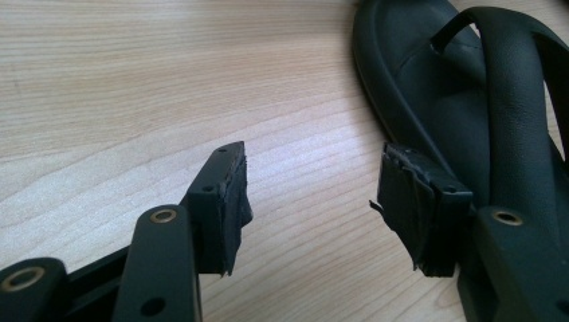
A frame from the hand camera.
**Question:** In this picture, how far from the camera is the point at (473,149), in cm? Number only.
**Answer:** 17.8

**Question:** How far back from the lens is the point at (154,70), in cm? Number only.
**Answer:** 15.0

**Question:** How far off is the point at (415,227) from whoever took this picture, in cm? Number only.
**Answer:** 8.4

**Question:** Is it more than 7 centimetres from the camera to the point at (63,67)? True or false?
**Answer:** true

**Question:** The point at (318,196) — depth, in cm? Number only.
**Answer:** 15.3

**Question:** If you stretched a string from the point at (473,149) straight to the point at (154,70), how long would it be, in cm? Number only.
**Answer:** 18.9

